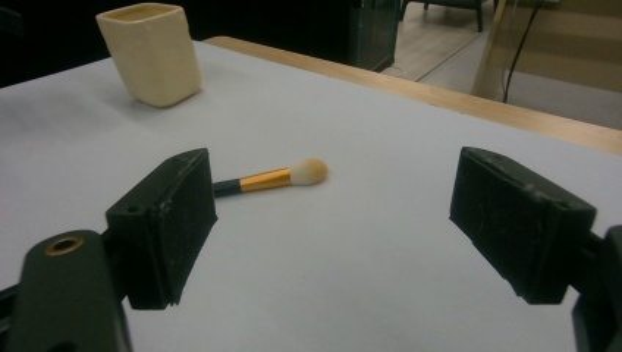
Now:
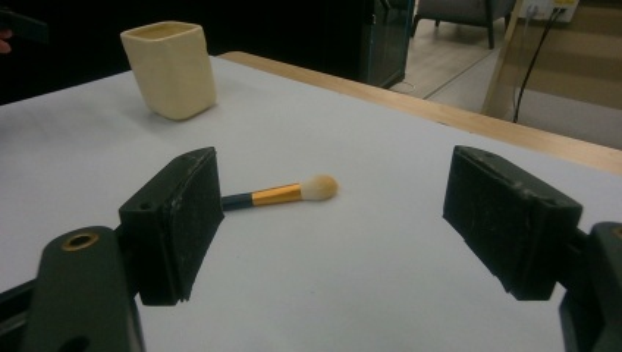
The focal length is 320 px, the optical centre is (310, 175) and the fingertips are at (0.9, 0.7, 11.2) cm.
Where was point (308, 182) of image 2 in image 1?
[298, 167]
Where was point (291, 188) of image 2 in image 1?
[280, 173]
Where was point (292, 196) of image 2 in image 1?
[282, 181]
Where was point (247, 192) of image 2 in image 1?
[234, 179]
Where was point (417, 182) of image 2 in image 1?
[410, 165]
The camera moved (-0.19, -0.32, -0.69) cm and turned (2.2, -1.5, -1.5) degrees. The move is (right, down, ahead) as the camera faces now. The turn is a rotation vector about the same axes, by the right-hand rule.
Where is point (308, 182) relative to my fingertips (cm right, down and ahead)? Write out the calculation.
Same point in image 1: (298, 167)
Lens distortion: small
With the camera's turn undone = (298, 167) rotated by (-2.2, 1.5, 1.5) degrees = (306, 179)
Shift in y = 179 − 182 = -3 px, too small to triangulate
Estimated depth ≈ 30.0 cm
Right of the camera = (x − centre x) × depth ÷ focal length = (308 − 310) × 30.0 ÷ 320 = -0.2 cm
Down from the camera = (y − centre y) × depth ÷ focal length = (182 − 175) × 30.0 ÷ 320 = 0.7 cm
From the fingertips = (right, down, depth) − fingertips = (-0.2, 0.7, 30.0) − (0.9, 0.7, 11.2) = (-1.1, 0.0, 18.8) cm
Is that point where the fingertips would close? no
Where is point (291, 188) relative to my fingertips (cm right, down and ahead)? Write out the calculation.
Same point in image 1: (280, 173)
Lens distortion: small
With the camera's turn undone = (280, 173) rotated by (-2.2, 1.5, 1.5) degrees = (288, 185)
Shift in x = 288 − 291 = -3 px, too small to triangulate
Estimated depth ≈ 30.0 cm
Right of the camera = (x − centre x) × depth ÷ focal length = (291 − 310) × 30.0 ÷ 320 = -1.8 cm
Down from the camera = (y − centre y) × depth ÷ focal length = (188 − 175) × 30.0 ÷ 320 = 1.2 cm
From the fingertips = (right, down, depth) − fingertips = (-1.8, 1.2, 30.0) − (0.9, 0.7, 11.2) = (-2.7, 0.5, 18.8) cm
Is that point where the fingertips would close? no
